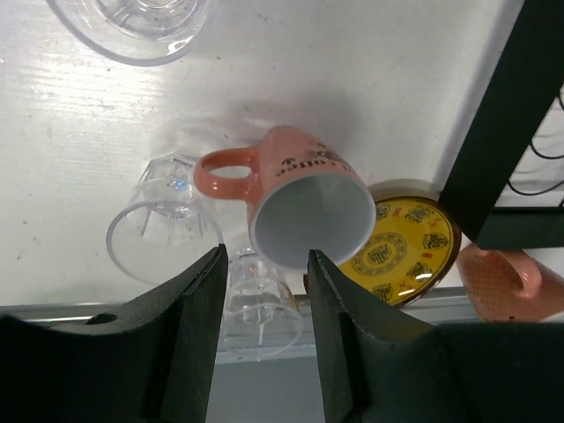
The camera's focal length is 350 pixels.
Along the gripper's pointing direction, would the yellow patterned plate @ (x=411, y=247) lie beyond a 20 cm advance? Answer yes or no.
No
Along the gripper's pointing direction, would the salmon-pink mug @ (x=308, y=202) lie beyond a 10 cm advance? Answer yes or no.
No
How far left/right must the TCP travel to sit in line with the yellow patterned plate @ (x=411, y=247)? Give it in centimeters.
13.1 right
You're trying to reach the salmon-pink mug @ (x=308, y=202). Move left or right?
right
